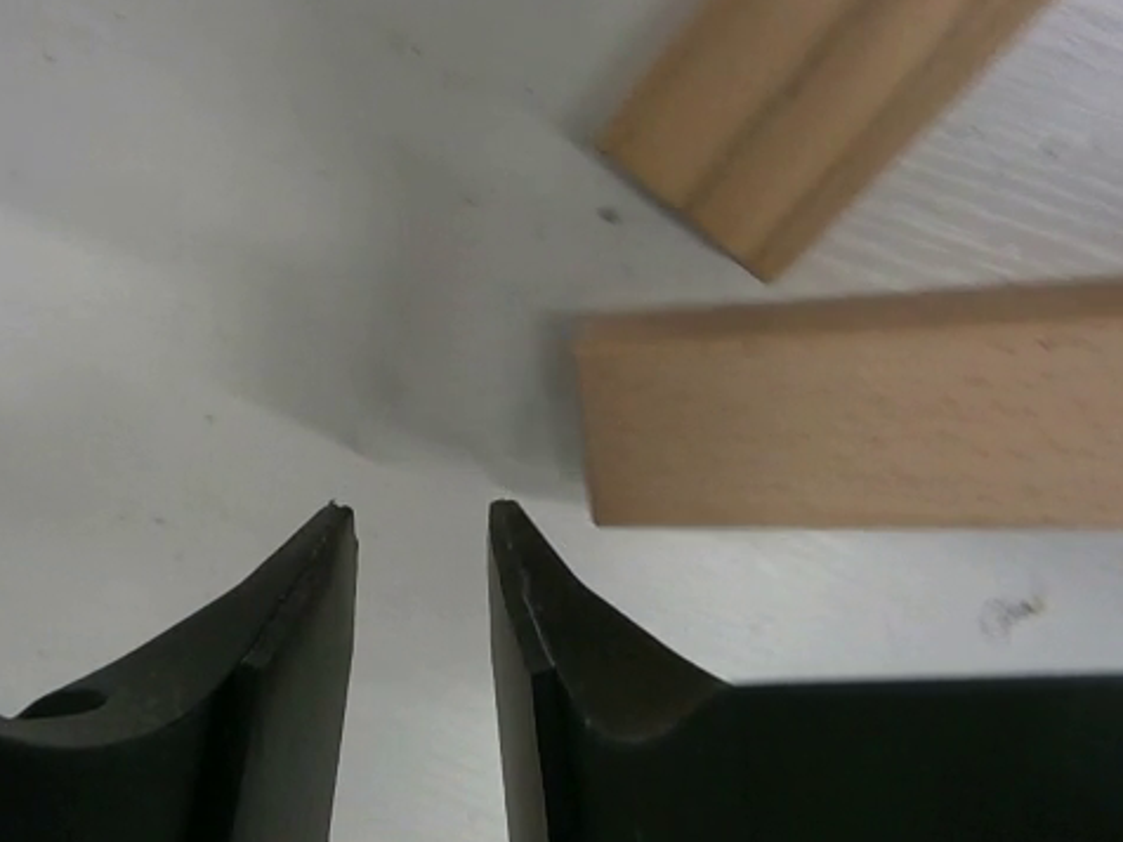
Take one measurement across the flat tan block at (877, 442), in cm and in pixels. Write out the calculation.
True size ≈ 3.4 cm
Edge pixels: (877, 295), (877, 527)
Apparent size = 527 − 295 = 232 px
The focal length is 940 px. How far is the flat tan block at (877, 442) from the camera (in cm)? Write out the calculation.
Distance from the camera = focal length × true size ÷ apparent size = 940 × 3.4 ÷ 232 = 13.8 cm
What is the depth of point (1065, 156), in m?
0.12
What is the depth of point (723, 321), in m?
0.13
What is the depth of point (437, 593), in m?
0.17
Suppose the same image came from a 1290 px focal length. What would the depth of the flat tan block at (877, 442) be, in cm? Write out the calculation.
Distance from the camera = focal length × true size ÷ apparent size = 1290 × 3.4 ÷ 232 = 18.9 cm
